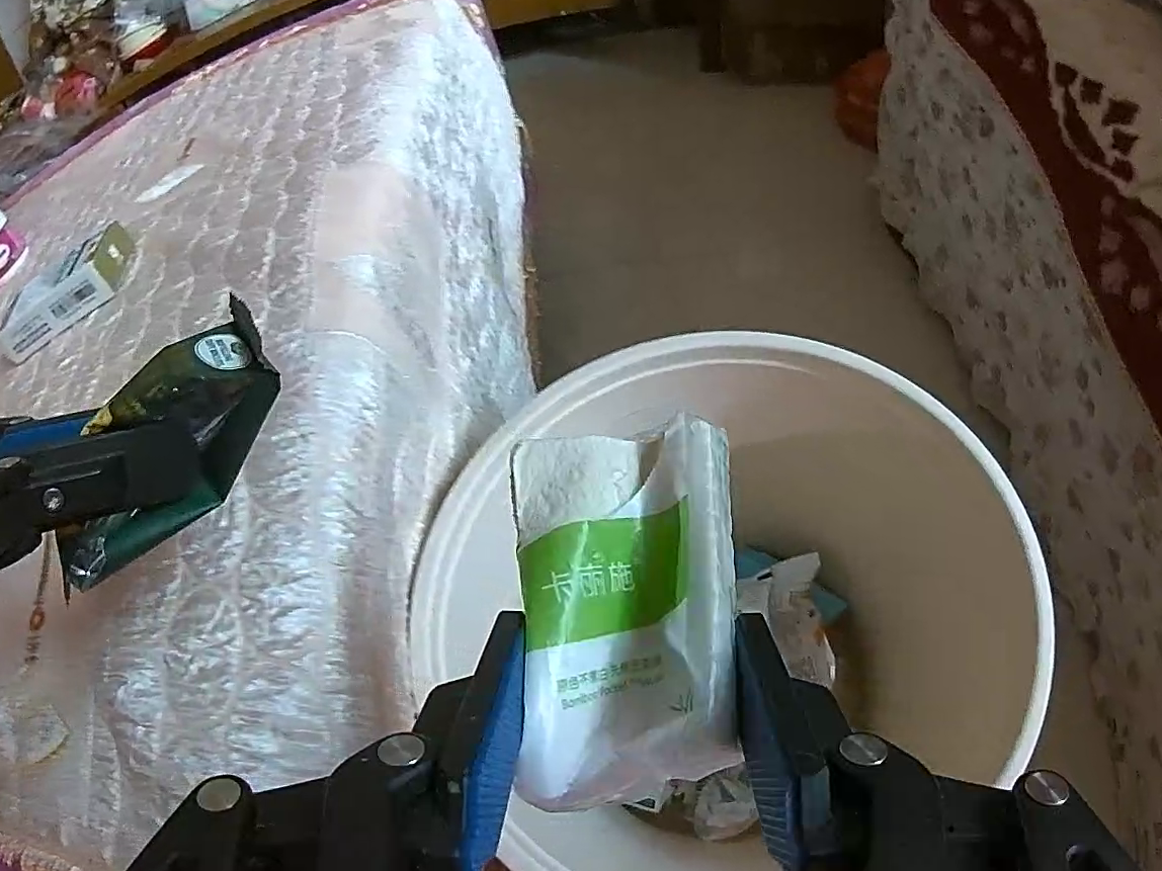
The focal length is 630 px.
In a list sorted by increasing x-coordinate, would an object exactly at the image centre come before or after the white bucket located at (848, 465)? -> Before
Which way should the camera pan to bring the white bucket located at (848, 465) to the middle of the frame: left or right? -> Right
